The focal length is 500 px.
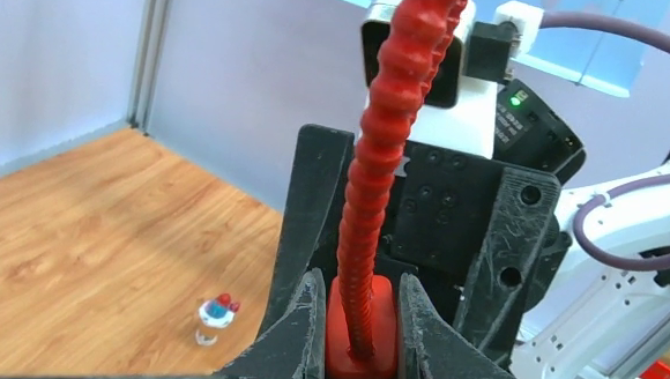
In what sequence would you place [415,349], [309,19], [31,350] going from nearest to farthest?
1. [415,349]
2. [31,350]
3. [309,19]

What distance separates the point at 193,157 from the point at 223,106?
0.435 feet

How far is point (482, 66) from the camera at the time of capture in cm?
20.0

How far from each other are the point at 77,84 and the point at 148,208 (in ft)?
0.772

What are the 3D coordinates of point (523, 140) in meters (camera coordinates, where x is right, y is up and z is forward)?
(0.100, 0.026, 0.259)

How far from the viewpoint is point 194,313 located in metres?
0.652

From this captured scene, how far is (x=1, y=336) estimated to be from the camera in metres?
0.541

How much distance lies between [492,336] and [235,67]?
802 mm

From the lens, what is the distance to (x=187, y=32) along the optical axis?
900 millimetres

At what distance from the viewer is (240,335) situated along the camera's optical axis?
2.129 ft

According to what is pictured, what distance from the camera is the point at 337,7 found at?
786mm

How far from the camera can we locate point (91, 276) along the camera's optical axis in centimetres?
64.5

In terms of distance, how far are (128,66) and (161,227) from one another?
0.337 meters

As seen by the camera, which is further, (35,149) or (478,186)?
(35,149)

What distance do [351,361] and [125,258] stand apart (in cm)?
65.2

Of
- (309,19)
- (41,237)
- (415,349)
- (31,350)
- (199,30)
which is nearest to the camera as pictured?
(415,349)

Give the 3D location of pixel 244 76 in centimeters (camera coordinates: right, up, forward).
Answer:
(-15.4, 19.3, 89.2)

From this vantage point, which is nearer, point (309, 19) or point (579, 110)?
point (579, 110)

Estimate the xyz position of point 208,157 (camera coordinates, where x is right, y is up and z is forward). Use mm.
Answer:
(-240, 59, 983)

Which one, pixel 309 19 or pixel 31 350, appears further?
pixel 309 19

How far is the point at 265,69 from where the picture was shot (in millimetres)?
872

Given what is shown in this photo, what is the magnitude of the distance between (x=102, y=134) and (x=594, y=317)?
0.822 meters

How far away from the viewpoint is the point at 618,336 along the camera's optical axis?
48.8cm
